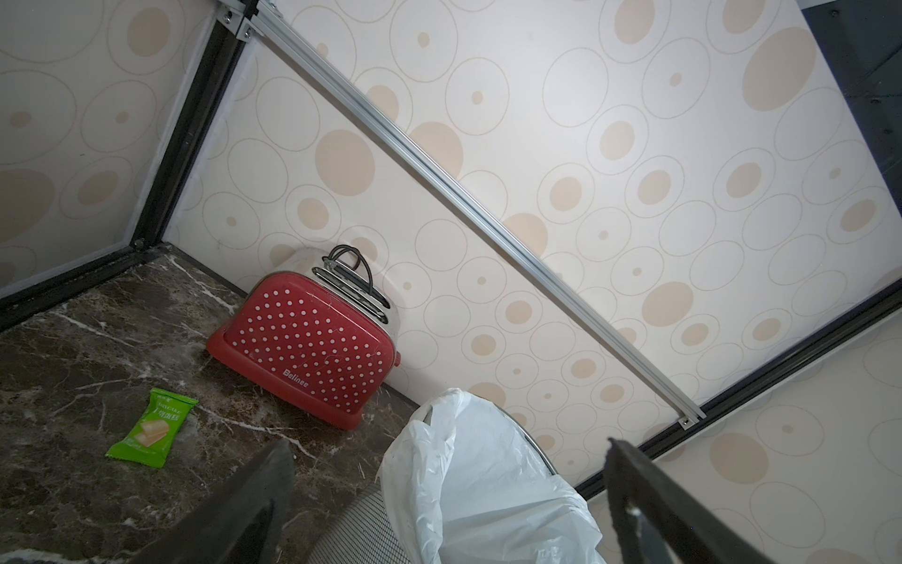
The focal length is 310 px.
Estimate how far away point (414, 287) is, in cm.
67.0
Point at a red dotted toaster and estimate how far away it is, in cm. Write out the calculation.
Position in the image: (305, 339)
Edge pixels: (257, 284), (388, 372)
Size in pixels = √((388 − 257)² + (372 − 284)²) = 158 px
Real size ≈ 24.1 cm
Depth = focal length × real size ÷ size in pixels = 310 × 24.1 ÷ 158 = 47.3 cm
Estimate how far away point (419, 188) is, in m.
0.581
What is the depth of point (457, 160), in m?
0.558
